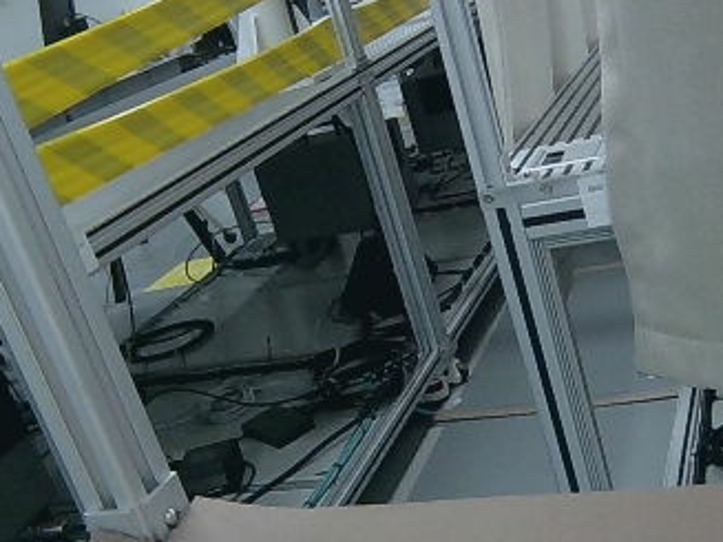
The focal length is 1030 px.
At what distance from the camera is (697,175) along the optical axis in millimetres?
718

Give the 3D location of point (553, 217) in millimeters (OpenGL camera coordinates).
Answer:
(196, 54, -1035)

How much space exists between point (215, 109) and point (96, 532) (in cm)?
132.3

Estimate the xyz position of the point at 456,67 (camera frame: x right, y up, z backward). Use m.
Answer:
(0.092, 0.195, -0.987)

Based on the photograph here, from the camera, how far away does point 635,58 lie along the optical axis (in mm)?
717

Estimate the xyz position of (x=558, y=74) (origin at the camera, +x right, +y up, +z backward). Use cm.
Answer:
(24.5, 24.5, -126.7)

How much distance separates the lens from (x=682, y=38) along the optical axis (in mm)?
693

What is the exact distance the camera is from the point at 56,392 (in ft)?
1.804

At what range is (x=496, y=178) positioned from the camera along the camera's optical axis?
103.7 centimetres

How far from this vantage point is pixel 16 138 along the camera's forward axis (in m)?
0.556

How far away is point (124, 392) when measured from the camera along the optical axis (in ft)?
1.915

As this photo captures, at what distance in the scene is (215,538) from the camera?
1.868ft

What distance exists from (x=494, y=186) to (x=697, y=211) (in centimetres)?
33.7

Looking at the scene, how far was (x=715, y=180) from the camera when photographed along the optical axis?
711 millimetres
